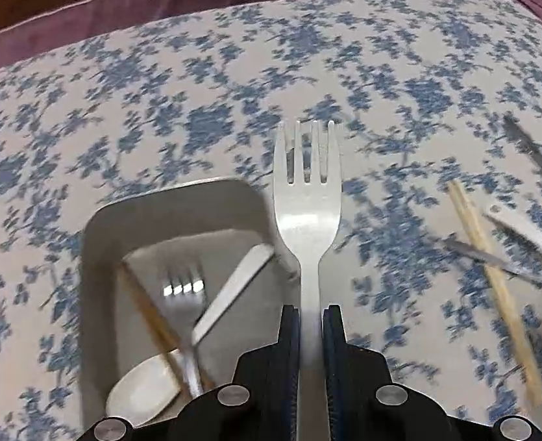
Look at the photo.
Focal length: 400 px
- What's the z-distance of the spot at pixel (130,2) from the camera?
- About 34in.
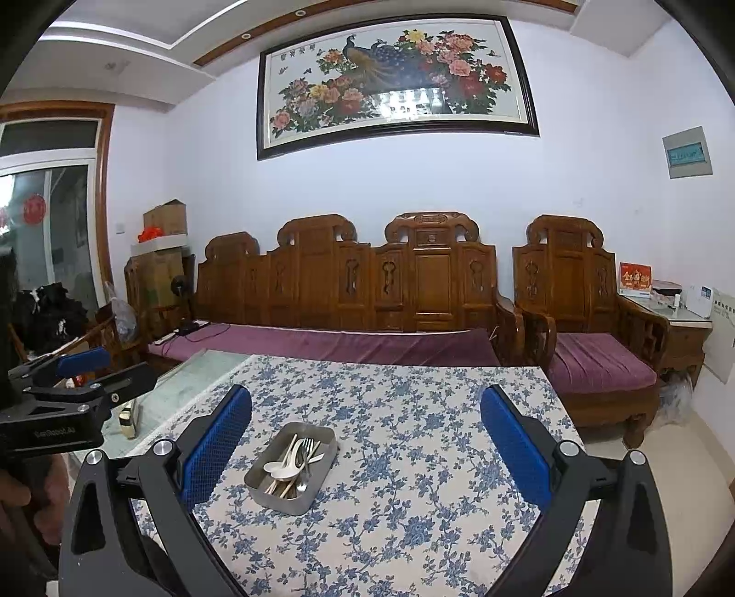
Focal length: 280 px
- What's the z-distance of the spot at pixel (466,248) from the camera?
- About 57in.
